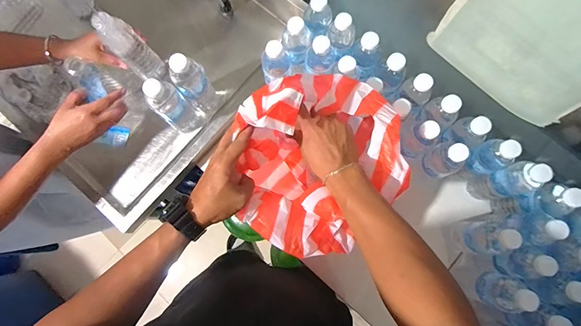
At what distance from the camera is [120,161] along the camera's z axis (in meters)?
0.773

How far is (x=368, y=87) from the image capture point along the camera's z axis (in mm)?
564

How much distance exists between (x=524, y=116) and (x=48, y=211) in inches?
41.86

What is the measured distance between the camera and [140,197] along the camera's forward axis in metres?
0.725

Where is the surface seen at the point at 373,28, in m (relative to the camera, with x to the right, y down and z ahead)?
(0.157, -0.255, 0.631)

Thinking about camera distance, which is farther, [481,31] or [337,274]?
[337,274]

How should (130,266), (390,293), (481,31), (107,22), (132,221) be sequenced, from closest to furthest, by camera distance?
(390,293), (130,266), (481,31), (107,22), (132,221)

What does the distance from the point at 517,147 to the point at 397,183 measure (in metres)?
0.230

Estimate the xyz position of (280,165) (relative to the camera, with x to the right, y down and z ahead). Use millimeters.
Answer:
(-21, 6, 716)

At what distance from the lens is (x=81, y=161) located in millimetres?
721

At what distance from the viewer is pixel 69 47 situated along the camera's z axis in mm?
665

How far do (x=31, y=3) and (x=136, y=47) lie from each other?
0.355 m

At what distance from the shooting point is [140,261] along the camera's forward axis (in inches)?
17.28

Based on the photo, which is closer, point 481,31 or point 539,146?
point 481,31

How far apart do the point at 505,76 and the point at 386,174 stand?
23.7 cm

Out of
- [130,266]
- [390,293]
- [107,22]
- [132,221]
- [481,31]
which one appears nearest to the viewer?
[390,293]

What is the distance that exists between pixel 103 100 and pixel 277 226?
396mm

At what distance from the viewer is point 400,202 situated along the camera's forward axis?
735 mm

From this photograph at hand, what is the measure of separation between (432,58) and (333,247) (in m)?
0.385

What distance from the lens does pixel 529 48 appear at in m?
0.449

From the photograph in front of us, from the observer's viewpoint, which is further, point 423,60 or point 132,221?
point 132,221

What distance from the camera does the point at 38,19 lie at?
81.5 cm

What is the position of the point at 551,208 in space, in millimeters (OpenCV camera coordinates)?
(479, 83, 612)
